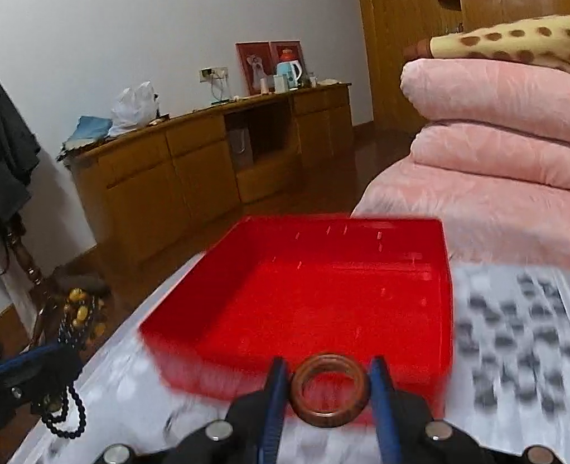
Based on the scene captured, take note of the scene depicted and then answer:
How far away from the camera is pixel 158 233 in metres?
1.62

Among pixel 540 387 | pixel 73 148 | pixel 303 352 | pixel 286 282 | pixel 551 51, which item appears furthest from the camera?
pixel 73 148

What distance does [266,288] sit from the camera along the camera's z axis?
407 millimetres

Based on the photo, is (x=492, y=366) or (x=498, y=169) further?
(x=498, y=169)

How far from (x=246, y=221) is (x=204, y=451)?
1.237ft

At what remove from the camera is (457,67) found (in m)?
0.72

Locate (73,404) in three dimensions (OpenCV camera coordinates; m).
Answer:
(-0.230, 0.166, 0.275)

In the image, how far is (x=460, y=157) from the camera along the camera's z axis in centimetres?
78.5

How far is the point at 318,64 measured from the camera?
3.03m

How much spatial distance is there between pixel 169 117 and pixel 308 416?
222.0 cm

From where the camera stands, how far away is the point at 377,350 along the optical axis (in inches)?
11.10

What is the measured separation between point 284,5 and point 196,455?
3.23 m

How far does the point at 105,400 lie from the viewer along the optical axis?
27.7 centimetres

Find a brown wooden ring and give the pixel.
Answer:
(330, 390)

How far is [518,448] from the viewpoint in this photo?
0.16 m

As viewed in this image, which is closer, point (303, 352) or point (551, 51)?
point (303, 352)

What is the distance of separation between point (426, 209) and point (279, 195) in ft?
4.93

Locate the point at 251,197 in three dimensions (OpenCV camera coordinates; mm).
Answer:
(-201, -204, 2031)

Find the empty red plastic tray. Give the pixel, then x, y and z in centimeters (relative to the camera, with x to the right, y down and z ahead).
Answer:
(327, 297), at (4.6, 7.2, 36.8)
